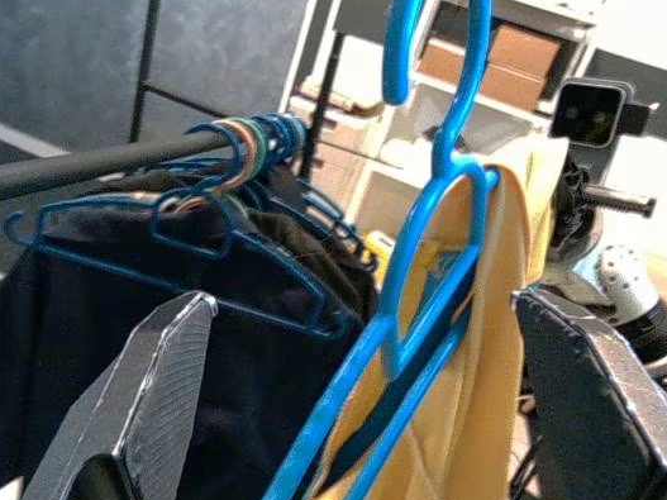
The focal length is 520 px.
The photo places the surface at 56,168 at a depth of 27.0 cm.
The photo places the surface at 32,372 at a depth of 53.3 cm.
The photo places the surface at 596,347 at a depth of 8.2 cm.
The photo places the surface at 196,177 at a depth of 52.1 cm.
The photo places the surface at 101,232 at a depth of 49.0 cm.
The photo places the surface at 176,303 at a depth of 9.9 cm.
